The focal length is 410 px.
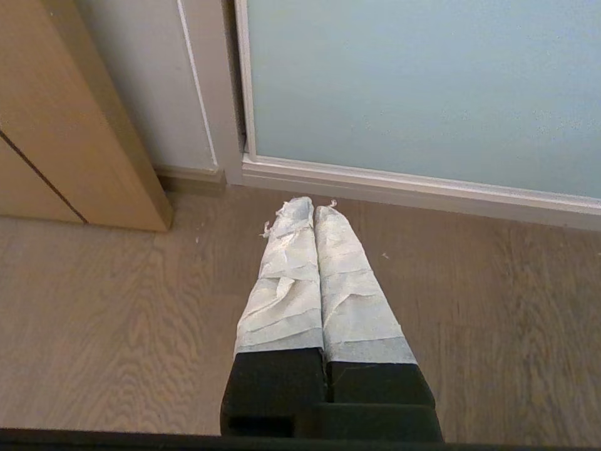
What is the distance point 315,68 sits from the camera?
1.727 ft

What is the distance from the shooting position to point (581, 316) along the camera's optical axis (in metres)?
0.73

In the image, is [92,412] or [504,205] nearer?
[92,412]

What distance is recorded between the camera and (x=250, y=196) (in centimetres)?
76.6

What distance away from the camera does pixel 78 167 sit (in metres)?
0.52

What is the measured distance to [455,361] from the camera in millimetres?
678

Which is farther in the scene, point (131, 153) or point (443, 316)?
point (443, 316)

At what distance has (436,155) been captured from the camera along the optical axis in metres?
0.68

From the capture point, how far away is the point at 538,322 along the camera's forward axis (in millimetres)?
719

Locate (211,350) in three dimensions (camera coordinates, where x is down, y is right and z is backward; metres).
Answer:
(0.193, -0.139, -0.620)

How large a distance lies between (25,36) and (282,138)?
1.265ft

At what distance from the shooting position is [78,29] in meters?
0.36

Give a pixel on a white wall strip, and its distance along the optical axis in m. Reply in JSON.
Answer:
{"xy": [151, 82], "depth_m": 0.524}

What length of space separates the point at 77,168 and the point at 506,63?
55.1 centimetres

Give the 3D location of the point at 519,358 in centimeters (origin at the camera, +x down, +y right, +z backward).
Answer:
(21.8, 35.6, -69.0)

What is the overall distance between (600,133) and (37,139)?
29.21 inches

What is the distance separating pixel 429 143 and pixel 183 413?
54.7cm
